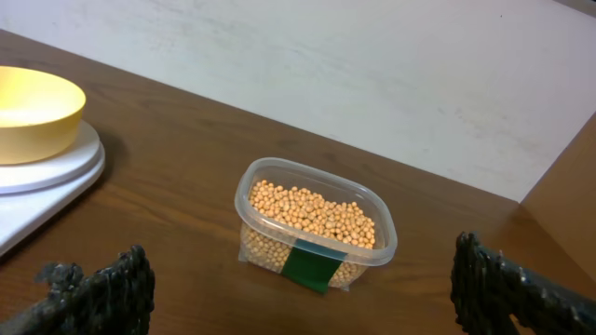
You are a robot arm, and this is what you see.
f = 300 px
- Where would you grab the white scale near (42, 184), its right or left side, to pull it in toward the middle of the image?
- right
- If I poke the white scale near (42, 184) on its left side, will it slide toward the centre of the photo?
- yes
